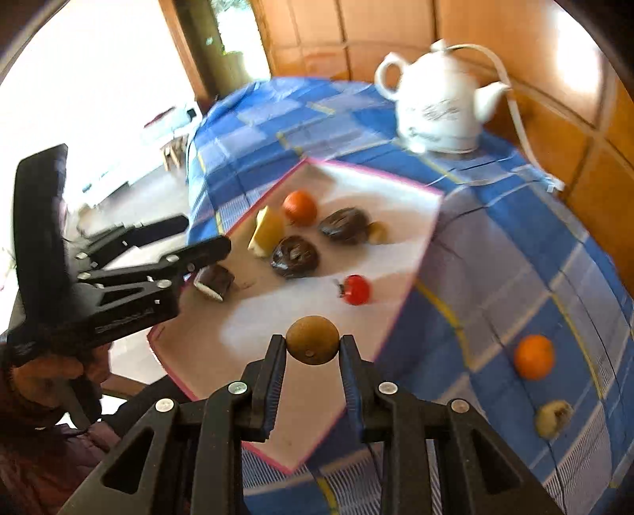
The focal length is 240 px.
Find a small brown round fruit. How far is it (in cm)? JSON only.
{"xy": [313, 340], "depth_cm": 11.4}
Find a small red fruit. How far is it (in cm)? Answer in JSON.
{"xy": [357, 290], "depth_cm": 19.5}
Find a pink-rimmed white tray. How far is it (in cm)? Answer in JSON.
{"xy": [384, 300], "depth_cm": 20.8}
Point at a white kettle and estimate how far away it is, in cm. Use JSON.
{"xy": [440, 107], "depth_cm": 25.1}
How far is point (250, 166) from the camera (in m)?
0.345
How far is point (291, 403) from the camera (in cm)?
17.5
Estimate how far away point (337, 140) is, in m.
0.383
